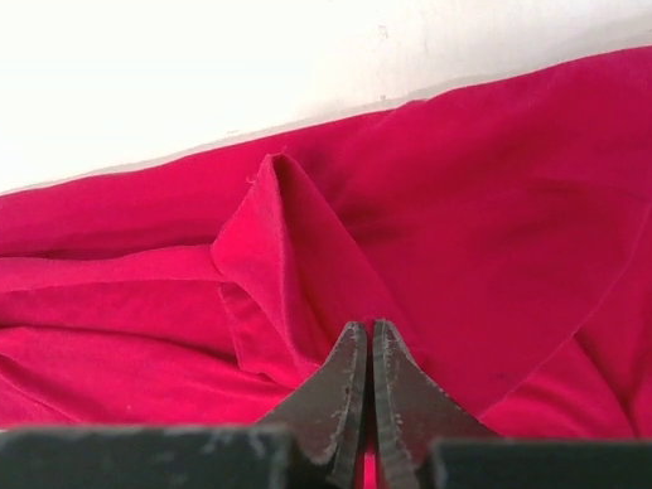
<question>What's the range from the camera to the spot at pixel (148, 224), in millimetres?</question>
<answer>About 367 millimetres from the camera.</answer>
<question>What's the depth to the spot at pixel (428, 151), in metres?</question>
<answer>Maybe 0.250 metres.</answer>
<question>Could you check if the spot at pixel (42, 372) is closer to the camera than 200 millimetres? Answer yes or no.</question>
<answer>no</answer>
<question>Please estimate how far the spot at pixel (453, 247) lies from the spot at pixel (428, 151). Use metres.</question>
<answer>~0.047 metres</answer>
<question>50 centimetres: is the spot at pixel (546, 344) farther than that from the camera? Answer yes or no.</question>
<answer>no</answer>
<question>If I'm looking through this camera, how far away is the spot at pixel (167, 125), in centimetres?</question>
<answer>About 34.7 centimetres.</answer>
